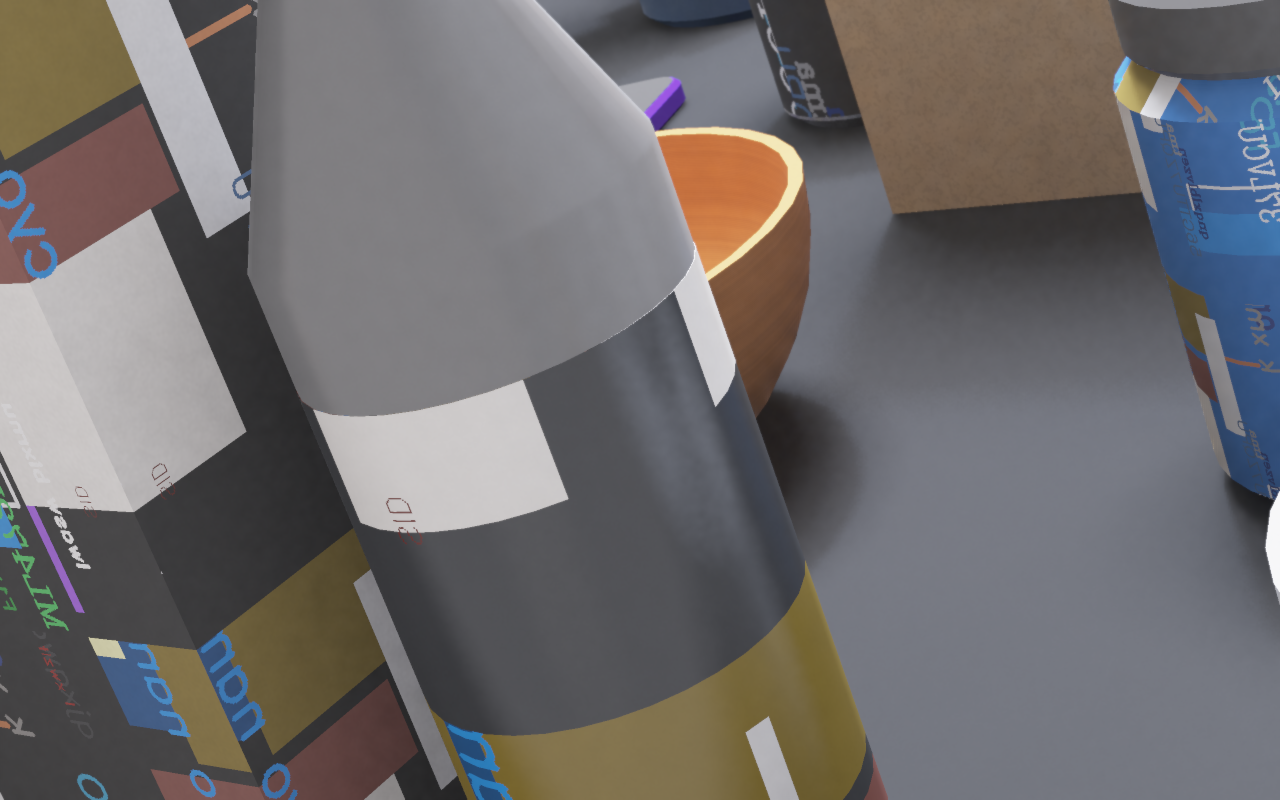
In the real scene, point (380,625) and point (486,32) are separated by 102 millimeters, point to point.
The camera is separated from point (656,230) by 334 millimeters.
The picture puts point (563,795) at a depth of 349 millimeters.
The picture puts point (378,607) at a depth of 385 millimeters.
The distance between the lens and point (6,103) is 337 millimeters.
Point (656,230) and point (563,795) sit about 77 millimeters from each other.
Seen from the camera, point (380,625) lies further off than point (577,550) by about 52 millimeters.
